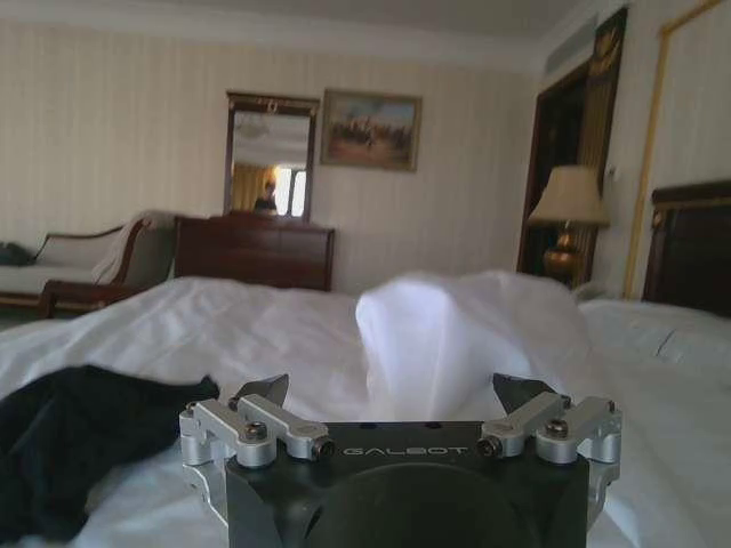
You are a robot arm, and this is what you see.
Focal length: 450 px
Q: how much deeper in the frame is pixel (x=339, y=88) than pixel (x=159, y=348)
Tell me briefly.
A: Pixel (x=339, y=88) is farther by 9 ft.
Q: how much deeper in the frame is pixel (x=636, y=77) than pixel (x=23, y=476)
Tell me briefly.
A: Pixel (x=636, y=77) is farther by 6 ft.
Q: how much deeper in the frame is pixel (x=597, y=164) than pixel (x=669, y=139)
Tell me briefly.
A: Pixel (x=597, y=164) is farther by 2 ft.
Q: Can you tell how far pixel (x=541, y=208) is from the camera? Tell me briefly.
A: Close to 8 ft.
